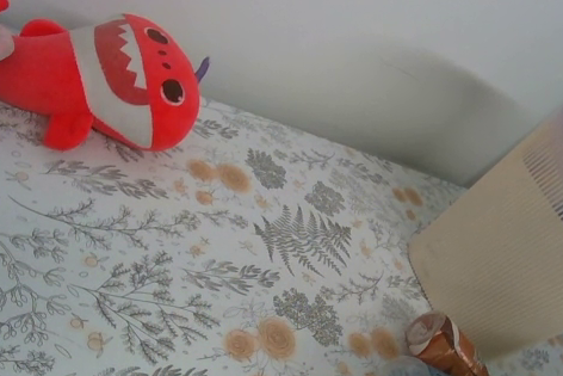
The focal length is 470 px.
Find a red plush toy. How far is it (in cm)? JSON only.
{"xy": [117, 76], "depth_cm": 39.0}
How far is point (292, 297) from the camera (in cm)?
48.1
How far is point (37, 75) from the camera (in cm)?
37.5
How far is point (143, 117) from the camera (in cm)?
40.7
